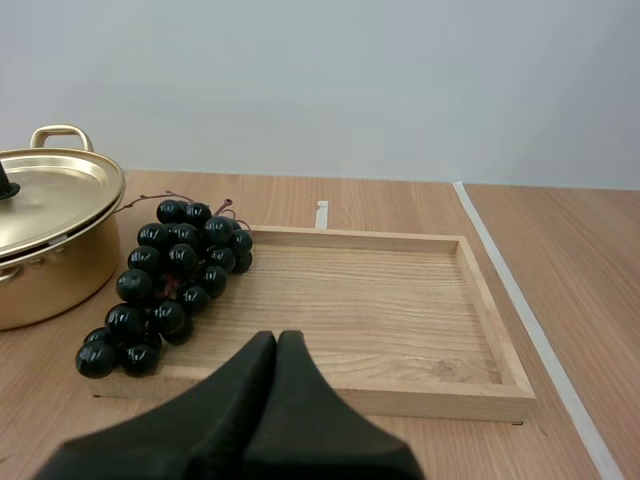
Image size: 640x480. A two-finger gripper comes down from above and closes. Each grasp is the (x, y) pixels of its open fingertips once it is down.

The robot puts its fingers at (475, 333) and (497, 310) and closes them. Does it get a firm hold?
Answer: No

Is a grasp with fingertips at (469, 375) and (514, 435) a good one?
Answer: Yes

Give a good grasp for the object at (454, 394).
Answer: [[463, 318], [510, 324]]

